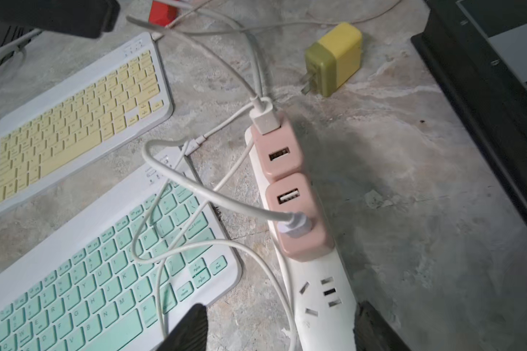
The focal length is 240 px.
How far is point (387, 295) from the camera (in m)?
0.167
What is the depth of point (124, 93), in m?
0.295
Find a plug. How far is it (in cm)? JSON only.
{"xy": [290, 196], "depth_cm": 13.4}
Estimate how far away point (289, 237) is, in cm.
12.9
